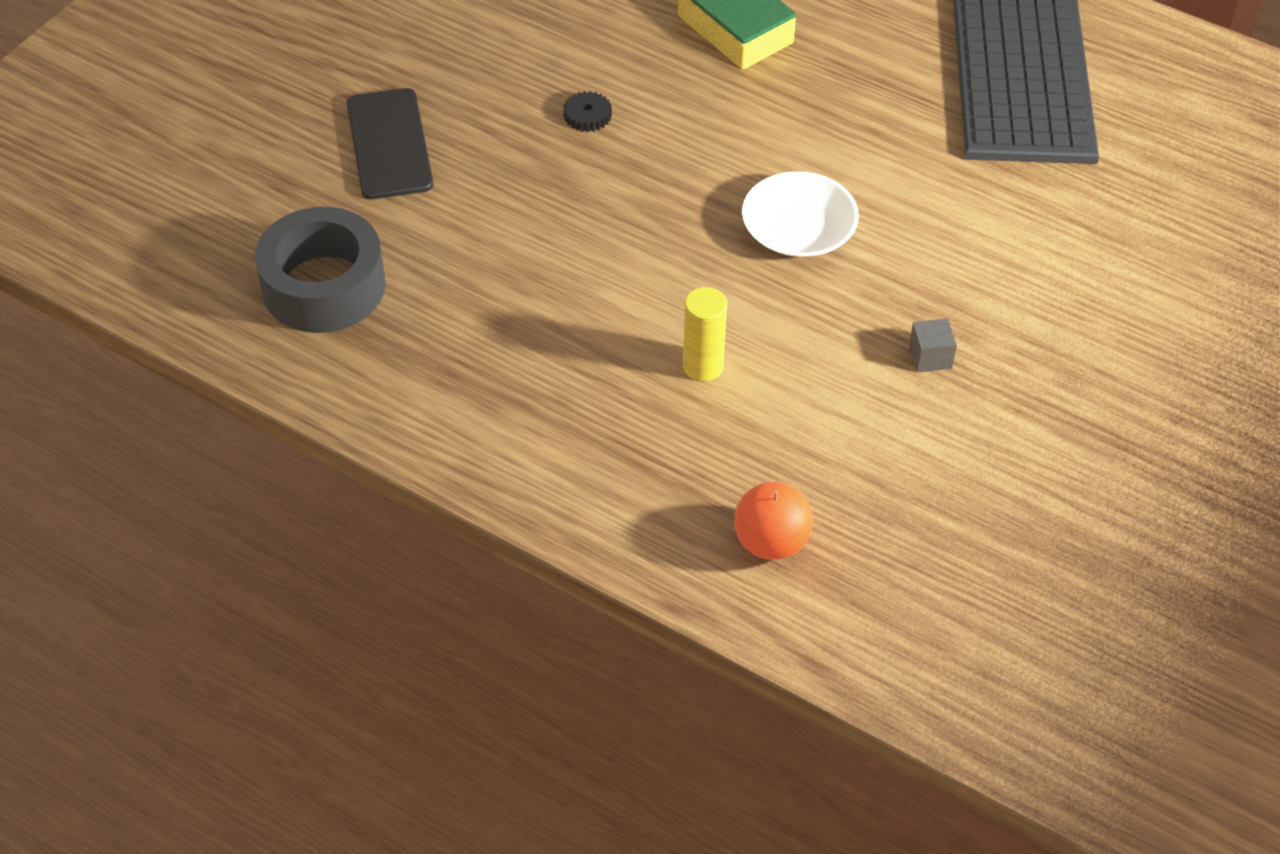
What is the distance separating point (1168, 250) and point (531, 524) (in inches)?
26.62

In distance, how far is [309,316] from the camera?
1.794 meters

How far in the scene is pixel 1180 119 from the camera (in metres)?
1.991

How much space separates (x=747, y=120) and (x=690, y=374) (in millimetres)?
341

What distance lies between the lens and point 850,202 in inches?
74.33

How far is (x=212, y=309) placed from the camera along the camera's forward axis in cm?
182.9

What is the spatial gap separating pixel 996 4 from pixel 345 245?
74.0 centimetres

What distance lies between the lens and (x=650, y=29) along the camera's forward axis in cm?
207.1

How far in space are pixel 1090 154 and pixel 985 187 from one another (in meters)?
0.111

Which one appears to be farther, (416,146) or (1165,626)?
(416,146)

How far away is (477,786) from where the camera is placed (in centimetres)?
228.7

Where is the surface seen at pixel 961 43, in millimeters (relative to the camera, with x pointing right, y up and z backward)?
(332, 396, -2039)

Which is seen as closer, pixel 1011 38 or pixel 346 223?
pixel 346 223

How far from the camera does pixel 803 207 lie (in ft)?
6.257

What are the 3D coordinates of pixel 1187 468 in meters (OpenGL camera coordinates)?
(0.477, -0.036, -1.721)

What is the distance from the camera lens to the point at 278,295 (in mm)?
1785

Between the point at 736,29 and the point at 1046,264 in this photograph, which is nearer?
the point at 1046,264

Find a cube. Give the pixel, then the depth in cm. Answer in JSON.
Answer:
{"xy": [932, 345], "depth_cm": 176.3}
